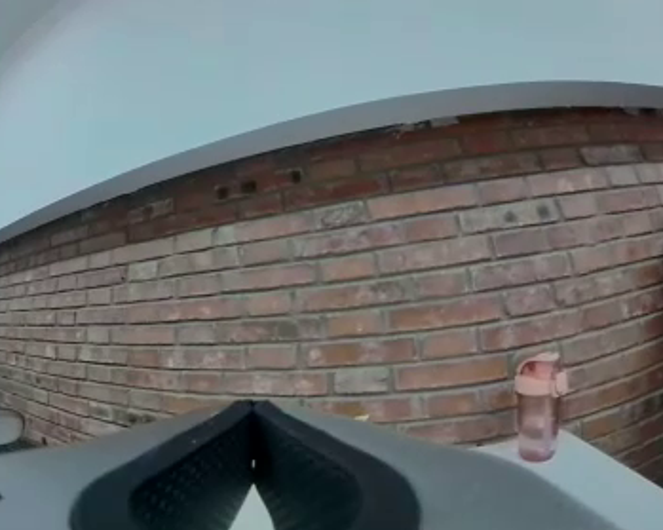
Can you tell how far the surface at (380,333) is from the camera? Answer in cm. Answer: Roughly 58.1 cm.
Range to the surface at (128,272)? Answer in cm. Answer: Roughly 66.5 cm.
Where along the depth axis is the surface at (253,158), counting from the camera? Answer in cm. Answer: Roughly 67.6 cm.
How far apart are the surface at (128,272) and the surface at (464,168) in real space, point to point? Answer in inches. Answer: Roughly 35.1 in.
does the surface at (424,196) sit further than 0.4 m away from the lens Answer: Yes.
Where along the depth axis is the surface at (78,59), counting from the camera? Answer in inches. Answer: Roughly 27.2 in.
